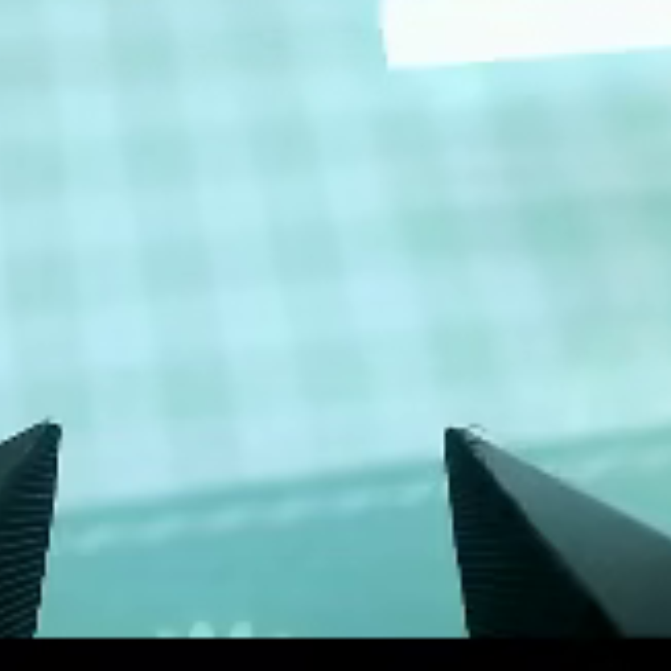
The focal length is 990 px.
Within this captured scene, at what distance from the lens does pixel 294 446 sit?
1.792 ft

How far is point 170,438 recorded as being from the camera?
53.8 centimetres

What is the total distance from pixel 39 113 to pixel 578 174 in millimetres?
340

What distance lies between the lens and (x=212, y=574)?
51.7 cm

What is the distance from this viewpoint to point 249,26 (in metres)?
0.644

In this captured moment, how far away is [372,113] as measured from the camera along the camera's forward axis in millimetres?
632

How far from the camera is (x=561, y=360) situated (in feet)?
1.929

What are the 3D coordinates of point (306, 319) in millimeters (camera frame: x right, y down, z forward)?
(-17, -10, 573)

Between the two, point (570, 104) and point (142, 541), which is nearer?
point (142, 541)

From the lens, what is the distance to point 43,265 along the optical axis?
0.562 meters

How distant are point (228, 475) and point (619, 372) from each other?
9.29 inches

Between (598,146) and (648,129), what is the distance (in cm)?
3.8

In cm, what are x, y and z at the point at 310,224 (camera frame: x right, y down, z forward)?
(-1.5, -6.7, 59.6)

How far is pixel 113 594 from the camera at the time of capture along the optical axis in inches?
19.98

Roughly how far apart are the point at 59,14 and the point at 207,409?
0.933 feet

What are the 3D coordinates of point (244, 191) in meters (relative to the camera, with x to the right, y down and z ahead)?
(-0.055, -0.088, 0.598)

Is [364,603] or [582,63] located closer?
[364,603]

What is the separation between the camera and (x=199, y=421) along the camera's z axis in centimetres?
54.3

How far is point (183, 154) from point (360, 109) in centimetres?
11.8

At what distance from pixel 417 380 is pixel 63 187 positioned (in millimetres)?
239
